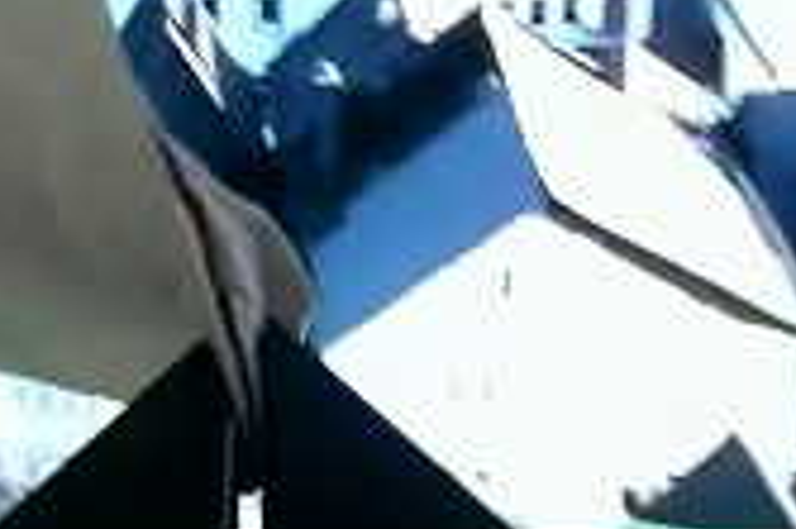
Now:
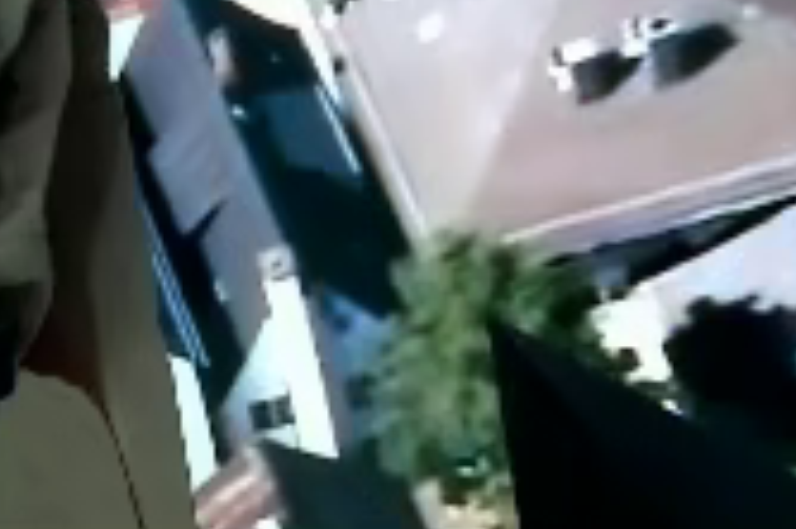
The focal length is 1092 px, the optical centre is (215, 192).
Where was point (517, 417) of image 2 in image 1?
on the gripper
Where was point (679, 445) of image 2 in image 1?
on the gripper
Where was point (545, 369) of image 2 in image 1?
on the gripper
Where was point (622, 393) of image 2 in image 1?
on the gripper
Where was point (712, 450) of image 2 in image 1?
on the gripper
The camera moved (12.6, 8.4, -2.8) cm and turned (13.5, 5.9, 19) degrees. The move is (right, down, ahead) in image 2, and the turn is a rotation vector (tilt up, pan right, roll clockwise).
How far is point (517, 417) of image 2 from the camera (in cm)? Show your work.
In image 1: it moves with the camera, so can't triangulate
Depth by eye ≈ 15.3 cm
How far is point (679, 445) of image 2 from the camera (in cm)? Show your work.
In image 1: it moves with the camera, so can't triangulate
Depth by eye ≈ 12.1 cm
